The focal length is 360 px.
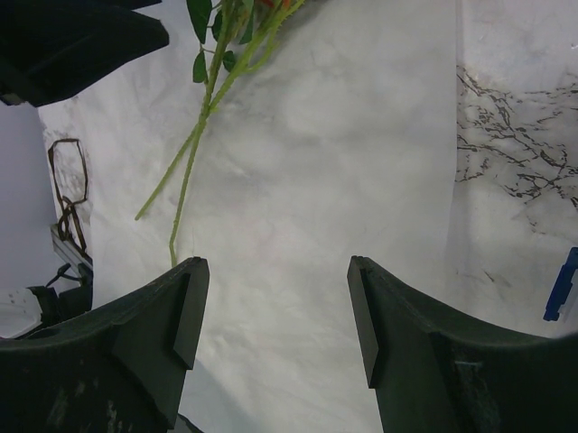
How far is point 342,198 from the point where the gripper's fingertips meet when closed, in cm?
11.2

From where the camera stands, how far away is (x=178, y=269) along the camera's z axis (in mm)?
126

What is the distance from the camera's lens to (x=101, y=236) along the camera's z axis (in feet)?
2.00

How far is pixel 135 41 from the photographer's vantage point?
0.667 ft

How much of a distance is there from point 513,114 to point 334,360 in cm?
21.7

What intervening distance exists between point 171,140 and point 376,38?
0.25 meters

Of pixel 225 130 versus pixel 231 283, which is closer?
pixel 225 130

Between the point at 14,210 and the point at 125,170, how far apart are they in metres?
0.49

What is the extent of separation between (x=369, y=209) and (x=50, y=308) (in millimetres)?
610

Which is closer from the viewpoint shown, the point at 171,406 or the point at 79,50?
the point at 171,406

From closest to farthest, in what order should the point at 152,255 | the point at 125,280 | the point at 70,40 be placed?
1. the point at 70,40
2. the point at 152,255
3. the point at 125,280

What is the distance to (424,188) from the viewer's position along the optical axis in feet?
0.68

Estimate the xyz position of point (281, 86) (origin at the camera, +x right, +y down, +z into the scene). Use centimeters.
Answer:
(-0.8, -9.9, 26.4)

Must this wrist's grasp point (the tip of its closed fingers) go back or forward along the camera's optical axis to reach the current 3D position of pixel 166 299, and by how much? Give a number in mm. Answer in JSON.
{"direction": "back", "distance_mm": 48}

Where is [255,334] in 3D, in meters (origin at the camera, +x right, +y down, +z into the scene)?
(-0.037, 0.116, 0.356)

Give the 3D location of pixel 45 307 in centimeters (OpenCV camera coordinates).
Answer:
(-41.6, 14.9, 59.0)

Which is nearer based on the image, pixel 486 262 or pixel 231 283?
pixel 486 262

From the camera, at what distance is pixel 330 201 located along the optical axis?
0.840 ft

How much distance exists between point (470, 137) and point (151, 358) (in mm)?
179

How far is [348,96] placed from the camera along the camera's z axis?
22.8 centimetres

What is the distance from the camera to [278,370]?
13.50 inches

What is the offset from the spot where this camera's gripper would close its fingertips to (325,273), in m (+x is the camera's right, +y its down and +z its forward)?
(0.032, 0.023, 0.126)

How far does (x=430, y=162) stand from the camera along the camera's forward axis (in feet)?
0.66

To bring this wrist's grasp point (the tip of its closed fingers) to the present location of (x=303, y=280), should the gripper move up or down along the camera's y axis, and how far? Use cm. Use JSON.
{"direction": "down", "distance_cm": 3.2}

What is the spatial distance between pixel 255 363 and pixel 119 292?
356 millimetres

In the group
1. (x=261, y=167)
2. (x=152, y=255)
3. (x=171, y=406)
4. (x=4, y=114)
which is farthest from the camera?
(x=4, y=114)

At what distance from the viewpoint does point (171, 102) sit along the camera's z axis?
1.212 ft
